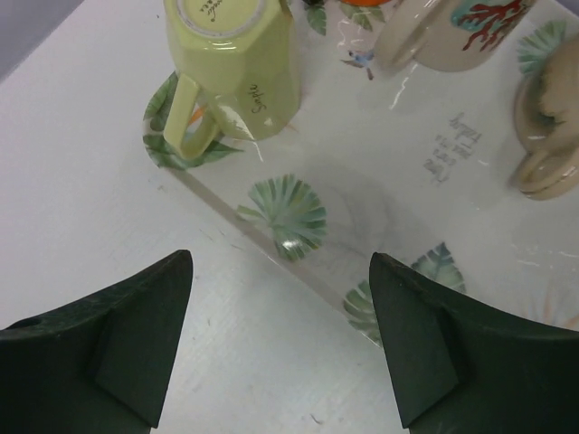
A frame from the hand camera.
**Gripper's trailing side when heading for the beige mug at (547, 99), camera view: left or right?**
left

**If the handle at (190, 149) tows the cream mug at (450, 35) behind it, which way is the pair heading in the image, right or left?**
left

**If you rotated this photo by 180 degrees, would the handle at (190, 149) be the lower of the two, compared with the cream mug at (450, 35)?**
no

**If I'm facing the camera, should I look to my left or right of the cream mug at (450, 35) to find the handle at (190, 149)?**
right

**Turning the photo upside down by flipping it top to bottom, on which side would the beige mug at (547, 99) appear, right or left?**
right

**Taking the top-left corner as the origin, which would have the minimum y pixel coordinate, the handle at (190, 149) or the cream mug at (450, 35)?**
the cream mug

